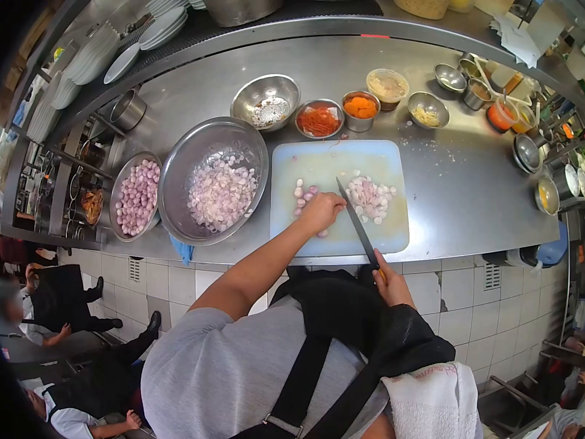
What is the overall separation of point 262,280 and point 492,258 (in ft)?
5.657

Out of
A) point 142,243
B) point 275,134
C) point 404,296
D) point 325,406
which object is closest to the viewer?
point 325,406

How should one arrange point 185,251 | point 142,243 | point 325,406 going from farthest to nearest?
1. point 142,243
2. point 185,251
3. point 325,406

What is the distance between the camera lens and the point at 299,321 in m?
0.245

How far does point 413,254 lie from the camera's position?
572 mm

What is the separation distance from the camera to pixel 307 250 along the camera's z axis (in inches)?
24.59

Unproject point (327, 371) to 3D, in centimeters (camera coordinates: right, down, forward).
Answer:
(2.8, 14.4, 17.7)

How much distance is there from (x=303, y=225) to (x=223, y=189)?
294 millimetres

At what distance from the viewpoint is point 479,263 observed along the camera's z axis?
1.222 meters

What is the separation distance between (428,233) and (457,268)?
3.488ft

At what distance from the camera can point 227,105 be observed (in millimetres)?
762

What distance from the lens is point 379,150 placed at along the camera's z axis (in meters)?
0.615

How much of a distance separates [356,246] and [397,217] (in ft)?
0.471

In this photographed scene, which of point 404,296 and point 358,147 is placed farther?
point 358,147

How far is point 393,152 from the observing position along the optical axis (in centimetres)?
60.8

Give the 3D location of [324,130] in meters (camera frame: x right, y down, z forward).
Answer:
(0.094, -0.275, 0.655)

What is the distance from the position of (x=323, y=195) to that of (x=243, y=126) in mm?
295

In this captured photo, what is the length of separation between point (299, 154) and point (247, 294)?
0.427 meters

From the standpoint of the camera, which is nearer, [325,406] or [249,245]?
[325,406]

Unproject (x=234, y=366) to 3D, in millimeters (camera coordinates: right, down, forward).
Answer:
(-57, 131, 168)

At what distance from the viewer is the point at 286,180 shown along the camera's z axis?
0.645 meters

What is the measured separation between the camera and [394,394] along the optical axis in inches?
5.47

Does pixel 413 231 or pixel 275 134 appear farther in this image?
pixel 275 134
